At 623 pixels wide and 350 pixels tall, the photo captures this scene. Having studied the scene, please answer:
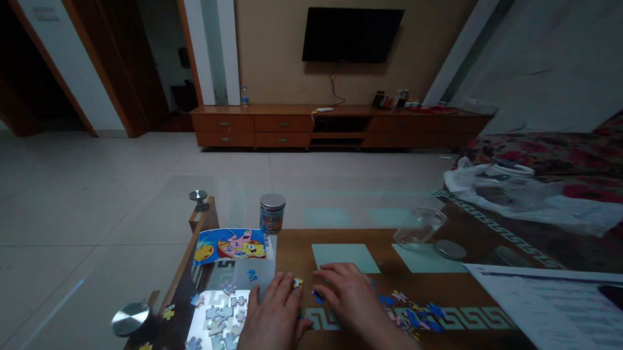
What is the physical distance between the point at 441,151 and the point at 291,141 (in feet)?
4.943

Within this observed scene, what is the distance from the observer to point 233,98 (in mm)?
1644

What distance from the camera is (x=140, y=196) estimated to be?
4.266 feet

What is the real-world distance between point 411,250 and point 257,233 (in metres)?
0.338

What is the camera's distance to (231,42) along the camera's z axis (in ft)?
4.505

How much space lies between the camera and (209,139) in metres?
1.539

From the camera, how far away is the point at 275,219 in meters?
0.426

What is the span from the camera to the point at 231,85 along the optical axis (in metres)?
1.562

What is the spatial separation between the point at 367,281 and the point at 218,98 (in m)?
1.888

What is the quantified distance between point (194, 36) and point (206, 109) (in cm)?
66.6

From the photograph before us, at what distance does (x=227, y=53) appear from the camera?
1.417 m

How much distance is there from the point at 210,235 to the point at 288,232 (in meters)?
0.559

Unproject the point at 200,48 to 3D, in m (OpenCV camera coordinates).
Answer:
(-0.835, -1.272, 1.358)

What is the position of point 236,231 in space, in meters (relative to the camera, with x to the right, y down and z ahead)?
(-0.172, 0.173, 0.437)

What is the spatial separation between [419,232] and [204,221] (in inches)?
21.62

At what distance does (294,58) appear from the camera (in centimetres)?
161.4

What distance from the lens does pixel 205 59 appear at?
139.0cm

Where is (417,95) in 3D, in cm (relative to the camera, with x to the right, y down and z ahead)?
(94.0, -97.6, 209.4)
